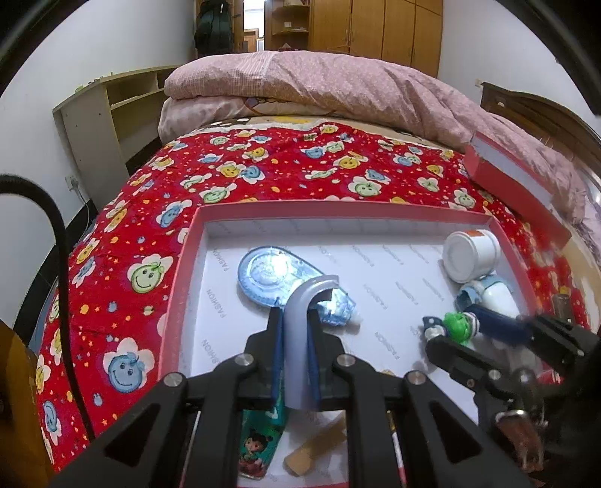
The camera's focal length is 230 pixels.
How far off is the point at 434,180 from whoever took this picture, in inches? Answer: 10.9
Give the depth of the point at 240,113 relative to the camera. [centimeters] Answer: 52.2
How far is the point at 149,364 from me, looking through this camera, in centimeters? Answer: 11.3
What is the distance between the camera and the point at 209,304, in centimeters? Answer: 14.1
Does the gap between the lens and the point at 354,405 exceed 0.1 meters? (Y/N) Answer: N
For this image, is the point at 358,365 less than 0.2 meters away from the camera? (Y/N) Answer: Y
